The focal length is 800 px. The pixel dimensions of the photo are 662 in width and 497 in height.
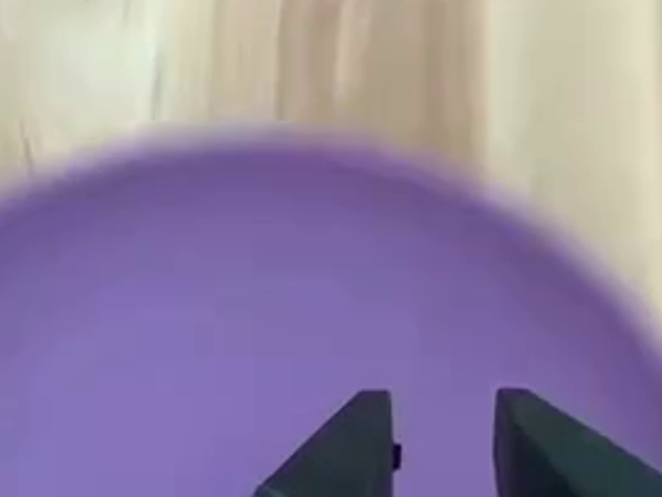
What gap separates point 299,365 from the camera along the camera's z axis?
7.04 inches

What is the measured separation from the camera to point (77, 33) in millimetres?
201

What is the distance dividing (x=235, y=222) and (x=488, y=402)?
7.1 centimetres

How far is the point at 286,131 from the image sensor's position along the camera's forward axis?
0.197 m

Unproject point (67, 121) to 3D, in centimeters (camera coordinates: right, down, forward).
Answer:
(-6.2, -3.0, 19.3)

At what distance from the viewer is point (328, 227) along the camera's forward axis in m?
0.189

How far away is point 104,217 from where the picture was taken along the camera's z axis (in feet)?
0.605

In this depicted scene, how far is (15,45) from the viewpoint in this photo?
19.9 centimetres

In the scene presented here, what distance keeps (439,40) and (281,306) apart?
8.2 centimetres

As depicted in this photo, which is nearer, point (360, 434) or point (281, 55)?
point (360, 434)

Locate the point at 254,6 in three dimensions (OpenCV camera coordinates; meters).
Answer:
(-0.019, -0.061, 0.207)

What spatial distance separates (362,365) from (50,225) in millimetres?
77

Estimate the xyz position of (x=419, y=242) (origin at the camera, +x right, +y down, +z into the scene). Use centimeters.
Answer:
(2.1, -0.1, 18.9)

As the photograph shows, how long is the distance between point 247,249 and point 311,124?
36 mm

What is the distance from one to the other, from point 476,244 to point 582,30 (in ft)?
0.227

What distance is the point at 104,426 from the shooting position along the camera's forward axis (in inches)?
6.74

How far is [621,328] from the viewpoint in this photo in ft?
0.613

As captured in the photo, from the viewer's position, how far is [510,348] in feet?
0.602

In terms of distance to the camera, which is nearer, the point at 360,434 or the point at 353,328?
the point at 360,434

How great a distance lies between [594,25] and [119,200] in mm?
131
